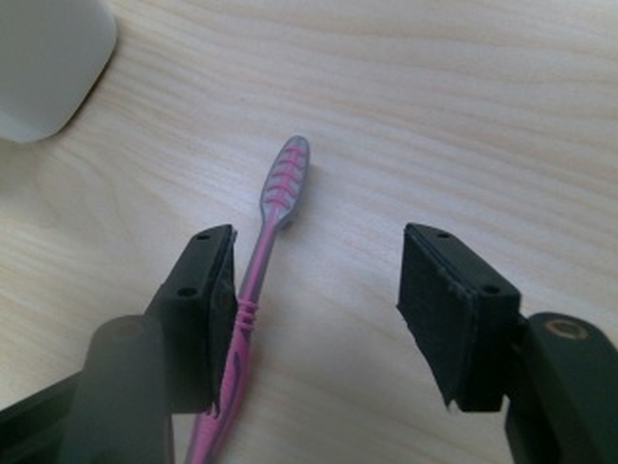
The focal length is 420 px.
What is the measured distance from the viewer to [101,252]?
6.08 inches

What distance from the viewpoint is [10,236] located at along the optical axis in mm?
158

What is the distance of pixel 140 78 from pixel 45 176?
0.182 ft

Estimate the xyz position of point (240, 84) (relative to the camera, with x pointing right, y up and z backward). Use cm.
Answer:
(-2.7, 5.8, -16.4)

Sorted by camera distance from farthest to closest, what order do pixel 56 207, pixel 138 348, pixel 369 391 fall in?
1. pixel 56 207
2. pixel 369 391
3. pixel 138 348

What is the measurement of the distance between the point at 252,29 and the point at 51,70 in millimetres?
77

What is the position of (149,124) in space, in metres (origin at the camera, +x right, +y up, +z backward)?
(-0.064, 0.043, -0.163)

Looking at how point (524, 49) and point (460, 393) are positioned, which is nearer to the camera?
point (460, 393)

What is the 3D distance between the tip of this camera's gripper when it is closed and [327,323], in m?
0.040

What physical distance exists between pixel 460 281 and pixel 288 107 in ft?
0.354

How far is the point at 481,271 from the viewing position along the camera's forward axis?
0.078 meters

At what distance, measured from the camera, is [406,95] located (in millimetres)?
158

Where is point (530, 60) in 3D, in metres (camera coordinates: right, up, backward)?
(0.080, 0.062, -0.158)

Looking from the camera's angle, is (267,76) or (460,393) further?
(267,76)

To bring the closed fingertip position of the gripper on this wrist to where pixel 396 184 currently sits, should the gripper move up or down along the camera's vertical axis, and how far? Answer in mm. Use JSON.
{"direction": "up", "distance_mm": 23}

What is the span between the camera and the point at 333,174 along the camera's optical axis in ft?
0.506

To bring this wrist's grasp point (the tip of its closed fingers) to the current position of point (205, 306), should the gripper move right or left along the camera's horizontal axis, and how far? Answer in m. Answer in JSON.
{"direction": "left", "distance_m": 0.019}

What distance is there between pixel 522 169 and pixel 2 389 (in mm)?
203

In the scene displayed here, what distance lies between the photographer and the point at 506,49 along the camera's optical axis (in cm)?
15.9

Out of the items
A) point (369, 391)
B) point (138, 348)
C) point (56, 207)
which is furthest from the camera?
point (56, 207)

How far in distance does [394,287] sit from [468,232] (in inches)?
1.23

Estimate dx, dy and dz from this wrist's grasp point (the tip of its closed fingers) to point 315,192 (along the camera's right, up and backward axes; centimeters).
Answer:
(0.1, 2.1, -4.1)

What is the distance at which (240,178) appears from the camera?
6.16 inches

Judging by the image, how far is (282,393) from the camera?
14.1cm

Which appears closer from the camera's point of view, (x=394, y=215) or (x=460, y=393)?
(x=460, y=393)

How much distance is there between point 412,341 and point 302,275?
0.043 metres

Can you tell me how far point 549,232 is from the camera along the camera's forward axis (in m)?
0.145
